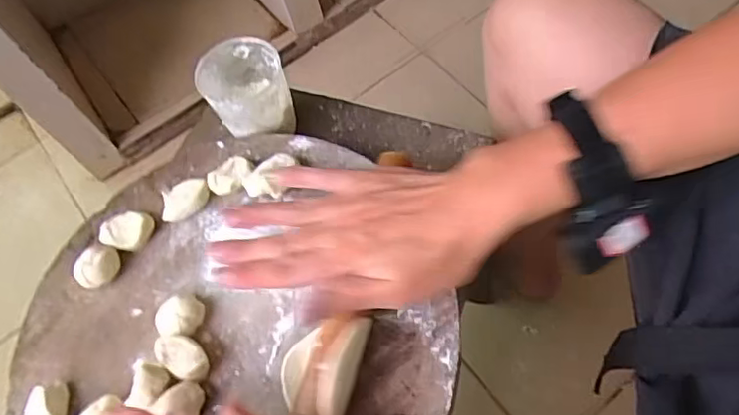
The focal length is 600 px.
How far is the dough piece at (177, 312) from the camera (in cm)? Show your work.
Edge pixels: (154, 315), (205, 315)
Actual size ≈ 3.2 cm
Apparent size = 205 - 154 = 51 px
Depth = focal length · actual size / apparent size = 600 · 3.2 / 51 = 37.6 cm
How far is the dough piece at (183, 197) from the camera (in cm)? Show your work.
Edge pixels: (161, 216), (210, 192)
Actual size ≈ 3.9 cm
Apparent size = √((210 - 161)² + (216 - 192)²) = 55 px
Depth = focal length · actual size / apparent size = 600 · 3.9 / 55 = 42.5 cm
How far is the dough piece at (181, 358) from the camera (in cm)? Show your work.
Edge pixels: (159, 336), (205, 378)
Actual size ≈ 3.8 cm
Apparent size = √((205 - 159)² + (378 - 336)²) = 62 px
Depth = focal length · actual size / apparent size = 600 · 3.8 / 62 = 36.8 cm
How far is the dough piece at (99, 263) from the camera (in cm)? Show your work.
Edge pixels: (72, 267), (121, 267)
Actual size ≈ 3.2 cm
Apparent size = 121 - 72 = 49 px
Depth = focal length · actual size / apparent size = 600 · 3.2 / 49 = 39.2 cm
